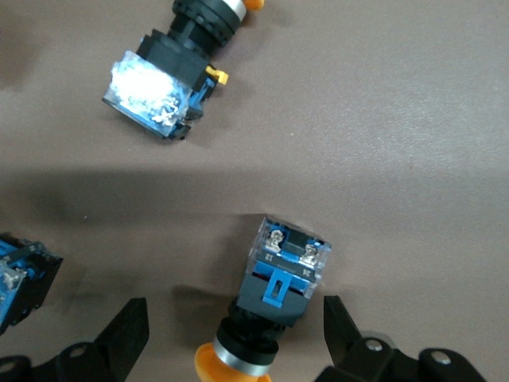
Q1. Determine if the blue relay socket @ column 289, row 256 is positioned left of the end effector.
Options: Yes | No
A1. No

